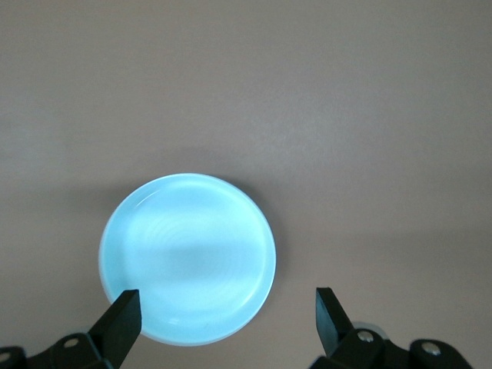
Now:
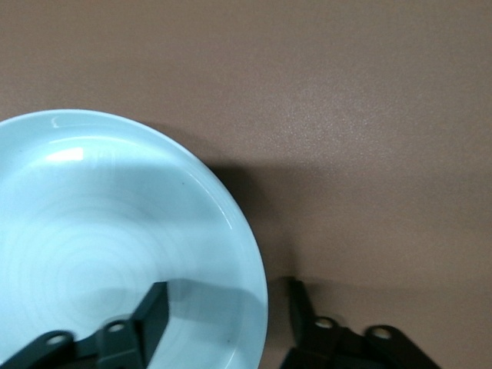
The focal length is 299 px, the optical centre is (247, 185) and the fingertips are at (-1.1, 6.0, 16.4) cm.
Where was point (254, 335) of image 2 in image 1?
[271, 269]
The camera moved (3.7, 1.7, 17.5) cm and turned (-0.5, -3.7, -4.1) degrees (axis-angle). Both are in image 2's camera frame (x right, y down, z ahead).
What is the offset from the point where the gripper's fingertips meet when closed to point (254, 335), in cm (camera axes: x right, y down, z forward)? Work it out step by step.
Same point in image 1: (271, 269)
Lens distortion: small
Corrected for the turn = (271, 269) rotated by (0.5, 3.7, 4.1) degrees = (284, 269)
Shift in y = 269 - 335 = -66 px
Pixels from centre = 269 - 185 = 84 px
Depth = (focal length * move down - pixels from centre * move ahead) / shift = (299 * 1.7 - 84 * 17.5) / (-66) = (508.3 - 1470) / (-66) = -961.7 / (-66) = 14.6 cm
Right of the camera = (x - centre x) * depth / focal length = (254 - 247) * 14.6 / 299 = 0.3 cm
Down from the camera = (y - centre y) * depth / focal length = (335 - 185) * 14.6 / 299 = 7.3 cm
Offset = (right, down, depth) - fingertips = (0.3, 7.3, 14.6) - (-1.1, 6.0, 16.4) = (1.4, 1.3, -1.8) cm
Is that point where the fingertips would close? maybe
